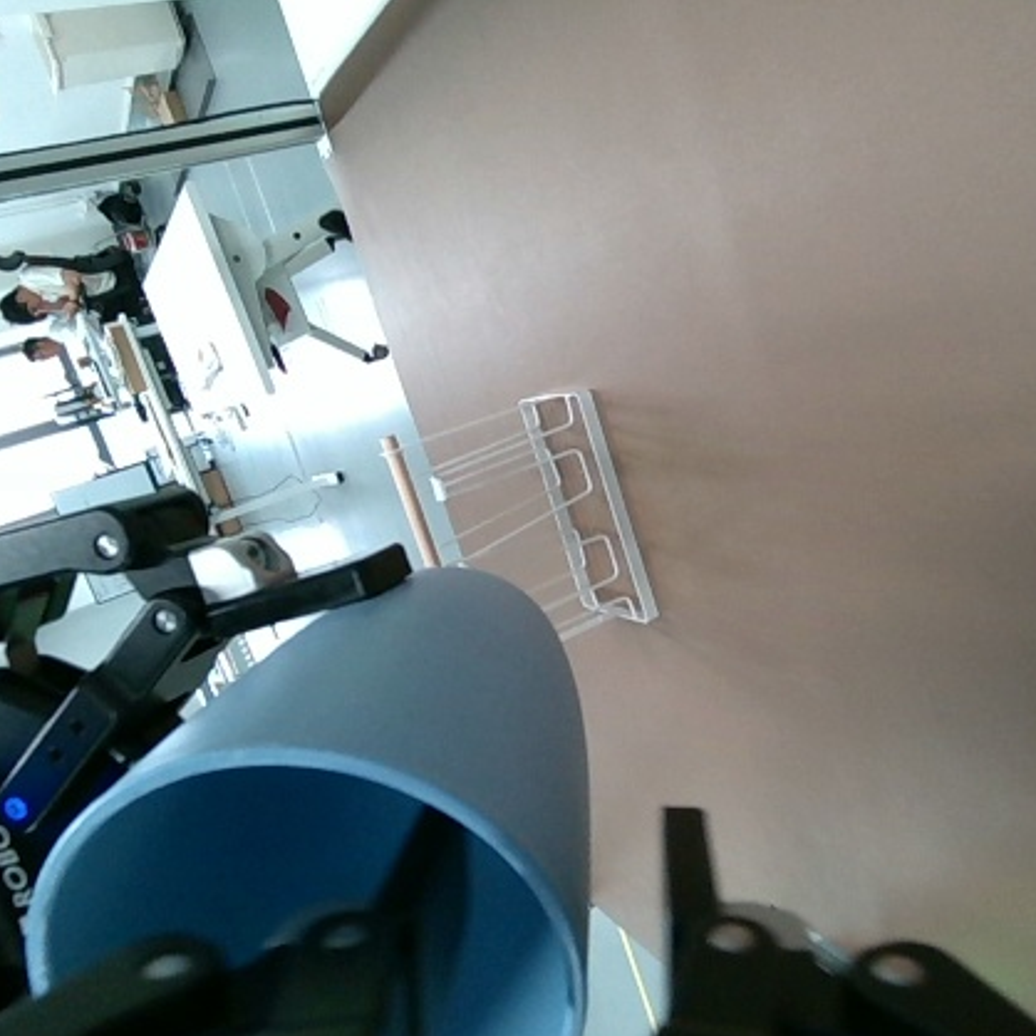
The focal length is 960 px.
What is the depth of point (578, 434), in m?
0.907
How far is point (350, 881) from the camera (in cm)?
19.7
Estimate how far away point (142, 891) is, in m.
0.164
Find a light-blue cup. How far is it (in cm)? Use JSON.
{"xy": [427, 695], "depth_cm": 15.6}
